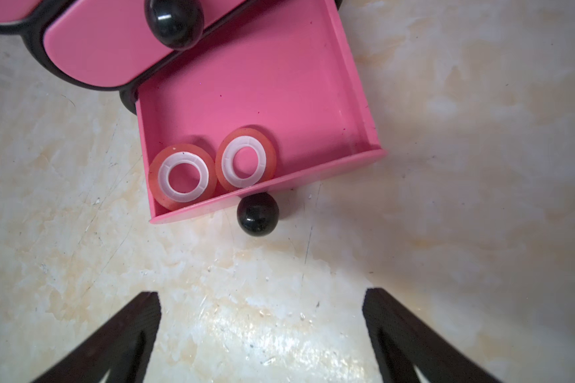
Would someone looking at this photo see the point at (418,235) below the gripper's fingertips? No.
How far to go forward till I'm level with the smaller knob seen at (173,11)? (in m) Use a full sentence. Along the tool axis, the smaller knob seen at (173,11) sits beyond the tool tip by 0.080 m.
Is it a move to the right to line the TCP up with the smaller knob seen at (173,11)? No
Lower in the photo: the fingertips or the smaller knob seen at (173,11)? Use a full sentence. In the photo, the fingertips appear lower than the smaller knob seen at (173,11).
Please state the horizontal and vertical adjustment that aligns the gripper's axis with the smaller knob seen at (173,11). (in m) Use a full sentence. To line the gripper up with the smaller knob seen at (173,11) in its own frame, it should move 0.046 m left and 0.110 m up.
